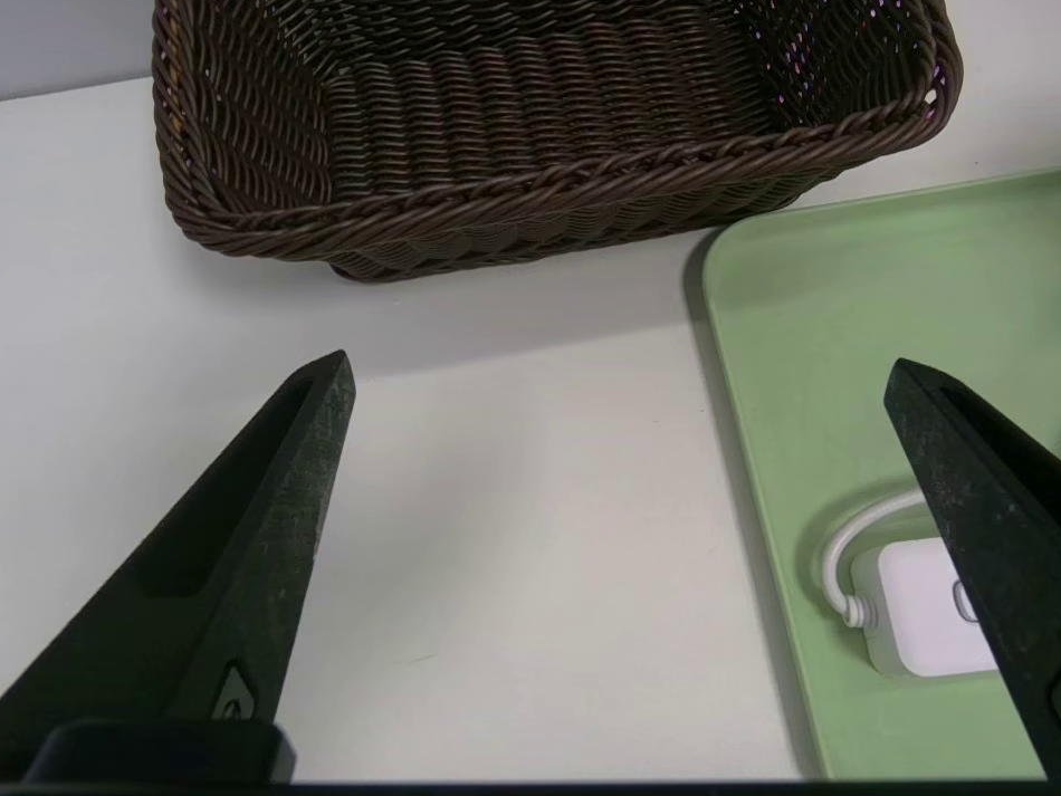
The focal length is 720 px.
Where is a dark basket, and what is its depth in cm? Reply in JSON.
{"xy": [411, 133], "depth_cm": 37.5}
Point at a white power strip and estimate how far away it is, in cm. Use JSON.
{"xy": [927, 643], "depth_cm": 25.5}
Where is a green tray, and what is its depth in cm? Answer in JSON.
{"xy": [952, 278], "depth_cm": 33.8}
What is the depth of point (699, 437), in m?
0.321
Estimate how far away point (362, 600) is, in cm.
30.5
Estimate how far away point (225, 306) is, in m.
0.359
